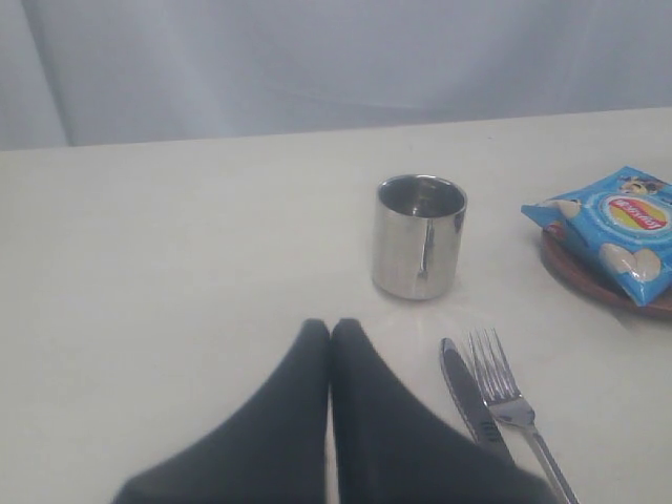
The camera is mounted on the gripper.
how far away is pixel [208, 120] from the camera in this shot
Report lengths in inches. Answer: It's roughly 37.1in from the lens.
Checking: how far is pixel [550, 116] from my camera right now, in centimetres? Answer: Depth: 73.9cm.
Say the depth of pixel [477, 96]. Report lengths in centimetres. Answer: The camera is 100.4cm from pixel [477, 96].
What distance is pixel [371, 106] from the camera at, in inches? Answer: Around 38.5in.
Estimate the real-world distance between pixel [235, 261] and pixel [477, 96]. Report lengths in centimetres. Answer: About 72.6cm apart.
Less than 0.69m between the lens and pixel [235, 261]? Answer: Yes
